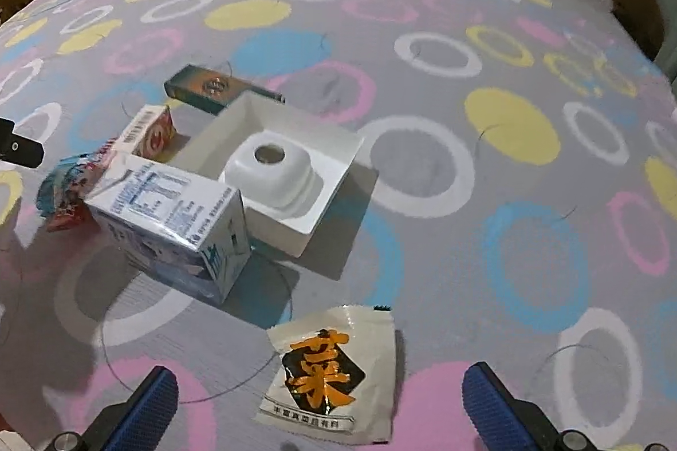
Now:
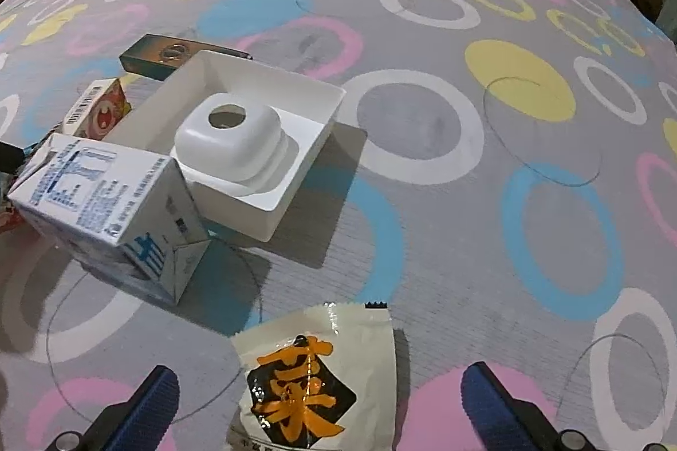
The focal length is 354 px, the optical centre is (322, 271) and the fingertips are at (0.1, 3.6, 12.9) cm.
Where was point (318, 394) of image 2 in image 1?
[335, 373]
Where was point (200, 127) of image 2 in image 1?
[246, 161]
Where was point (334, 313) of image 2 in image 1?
[350, 313]
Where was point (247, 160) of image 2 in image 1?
[285, 191]
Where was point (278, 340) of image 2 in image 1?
[305, 333]
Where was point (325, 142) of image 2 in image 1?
[344, 179]
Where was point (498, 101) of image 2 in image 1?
[490, 146]
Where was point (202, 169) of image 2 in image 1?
[249, 196]
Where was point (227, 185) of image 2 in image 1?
[268, 210]
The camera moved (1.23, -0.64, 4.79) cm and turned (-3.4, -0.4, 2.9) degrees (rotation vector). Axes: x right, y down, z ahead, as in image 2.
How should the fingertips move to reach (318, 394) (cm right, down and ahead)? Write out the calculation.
In image 1: (335, 373)
Lens distortion: small
Without the rotation = (335, 373) rotated by (3.4, 0.4, -2.9) degrees = (342, 350)
Disparity in y = 350 − 394 = -44 px
Pixels from centre = 350 − 271 = 79 px
Depth = (focal length × move down − pixels from centre × move ahead) / disparity = (354 × (-0.64) − 79 × 4.79) / (-44) = (-226.56 − 378.41) / (-44) = -604.97 / (-44) = 13.7 cm
Right of the camera ≈ -0.2 cm
Down from the camera ≈ 5.0 cm
From the fingertips = (right, down, depth) − fingertips = (-0.2, 5.0, 13.7) − (0.1, 3.6, 12.9) = (-0.3, 1.4, 0.8) cm
Between the fingers? maybe
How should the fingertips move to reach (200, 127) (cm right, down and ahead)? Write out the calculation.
In image 1: (246, 161)
Lens distortion: too large to triangulate
Depth ≈ 16.2 cm
Right of the camera ≈ -6.2 cm
Down from the camera ≈ -7.3 cm
From the fingertips = (right, down, depth) − fingertips = (-6.2, -7.3, 16.2) − (0.1, 3.6, 12.9) = (-6.3, -10.9, 3.3) cm
Between the fingers? no
